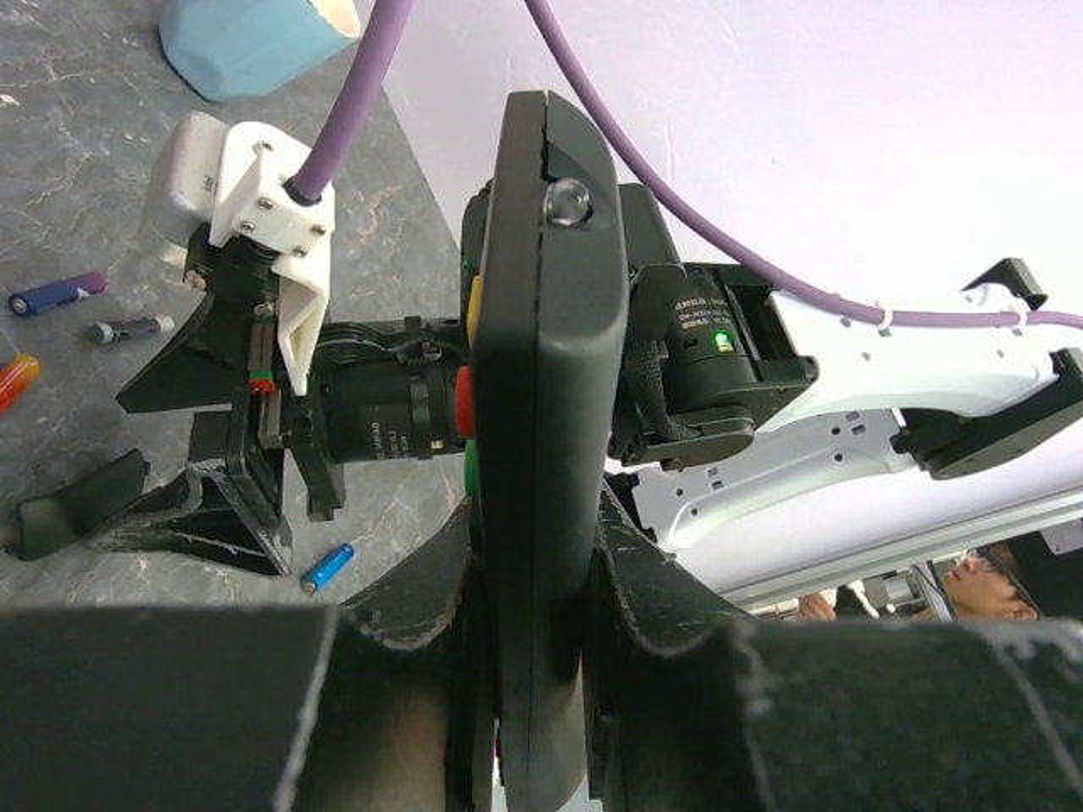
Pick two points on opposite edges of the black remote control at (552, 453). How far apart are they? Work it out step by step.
Physical span ≈ 1.3 cm
Edges: (478, 446), (603, 458)
Span in pixels = √((603 - 478)² + (458 - 446)²) = 126 px
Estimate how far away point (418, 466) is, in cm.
53.3
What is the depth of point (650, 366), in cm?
25.3
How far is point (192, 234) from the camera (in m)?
0.18
